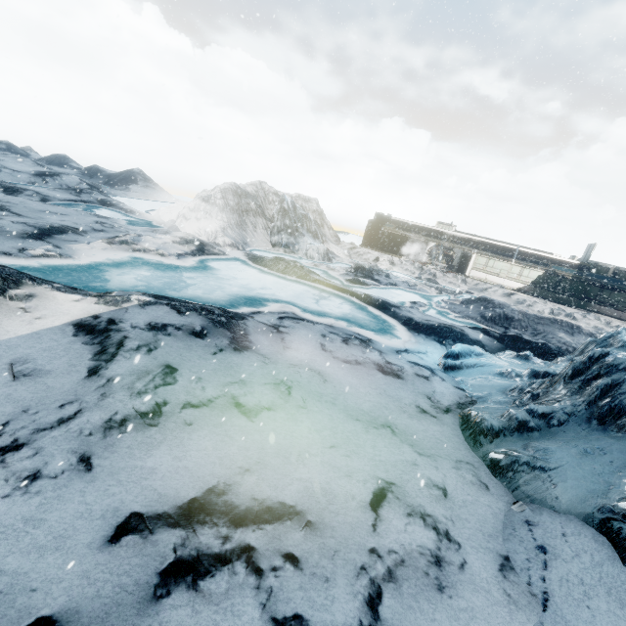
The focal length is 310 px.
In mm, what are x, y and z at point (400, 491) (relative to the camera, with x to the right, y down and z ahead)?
(1737, 3542, 6211)

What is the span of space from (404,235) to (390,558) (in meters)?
39.7

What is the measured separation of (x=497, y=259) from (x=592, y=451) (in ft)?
111

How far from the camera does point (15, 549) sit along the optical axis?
3975mm

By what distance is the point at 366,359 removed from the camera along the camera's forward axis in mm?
11445

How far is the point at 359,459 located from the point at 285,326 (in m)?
6.90

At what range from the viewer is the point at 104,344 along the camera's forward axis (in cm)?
834

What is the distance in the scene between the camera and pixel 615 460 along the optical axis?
6516 mm

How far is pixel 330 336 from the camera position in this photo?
12688 mm

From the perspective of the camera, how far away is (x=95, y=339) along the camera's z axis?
848 cm

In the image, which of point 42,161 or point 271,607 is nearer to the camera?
point 271,607

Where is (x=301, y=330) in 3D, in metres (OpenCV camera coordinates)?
(-0.46, 0.70, 12.86)

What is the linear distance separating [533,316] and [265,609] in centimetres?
2474

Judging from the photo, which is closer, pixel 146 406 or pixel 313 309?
pixel 146 406

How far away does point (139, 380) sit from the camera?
7.34m

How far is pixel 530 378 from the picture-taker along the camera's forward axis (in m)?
10.7

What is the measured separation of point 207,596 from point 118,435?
135 inches

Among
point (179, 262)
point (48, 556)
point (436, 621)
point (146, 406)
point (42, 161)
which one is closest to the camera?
point (48, 556)

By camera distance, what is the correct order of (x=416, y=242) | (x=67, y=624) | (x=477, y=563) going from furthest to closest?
(x=416, y=242) > (x=477, y=563) > (x=67, y=624)

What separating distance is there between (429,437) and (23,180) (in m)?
46.5

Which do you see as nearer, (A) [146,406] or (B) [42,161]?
(A) [146,406]

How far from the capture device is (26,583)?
366 centimetres

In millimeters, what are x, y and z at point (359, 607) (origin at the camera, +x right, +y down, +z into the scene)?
(607, 3853, 4090)
